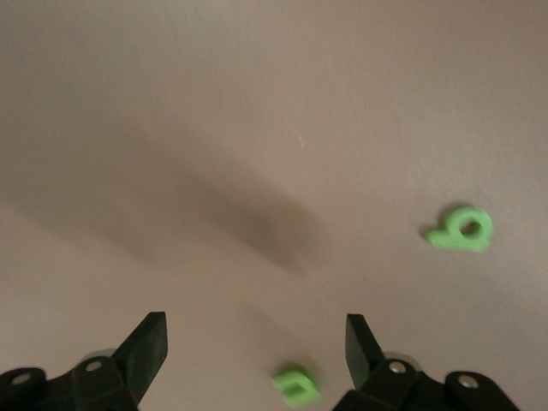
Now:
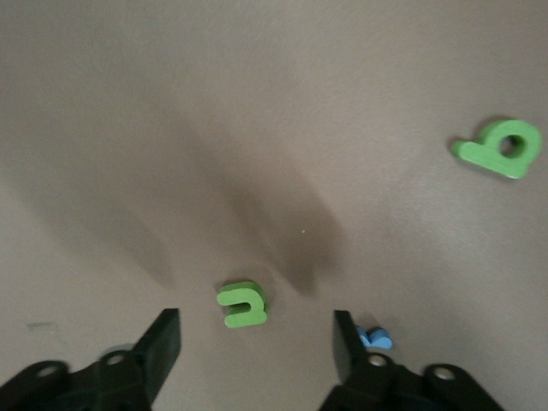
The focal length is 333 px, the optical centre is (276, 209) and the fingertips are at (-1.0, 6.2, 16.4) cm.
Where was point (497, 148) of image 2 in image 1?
[458, 230]
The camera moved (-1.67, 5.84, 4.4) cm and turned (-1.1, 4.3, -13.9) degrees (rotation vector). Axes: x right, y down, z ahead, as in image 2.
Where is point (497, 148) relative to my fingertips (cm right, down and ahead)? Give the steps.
In image 1: (458, 230)
Lens distortion: small
Without the rotation = (458, 230) rotated by (1.1, -4.3, 13.9) degrees = (418, 262)
Parallax in y = 262 − 148 = 114 px
Pixels from centre = 262 − 209 = 53 px
Depth = (focal length × move down − pixels from centre × move ahead) / parallax = (333 × 5.84 − 53 × 4.4) / 114 = (1944.72 − 233.2) / 114 = 1711.52 / 114 = 15.0 cm
Right of the camera = (x − centre x) × depth / focal length = (497 − 276) × 15.0 / 333 = 10.0 cm
Down from the camera = (y − centre y) × depth / focal length = (148 − 209) × 15.0 / 333 = -2.7 cm
From the fingertips = (right, down, depth) − fingertips = (10.0, -2.7, 15.0) − (-1.0, 6.2, 16.4) = (11.0, -8.9, -1.4) cm
Is that point where the fingertips would close? no
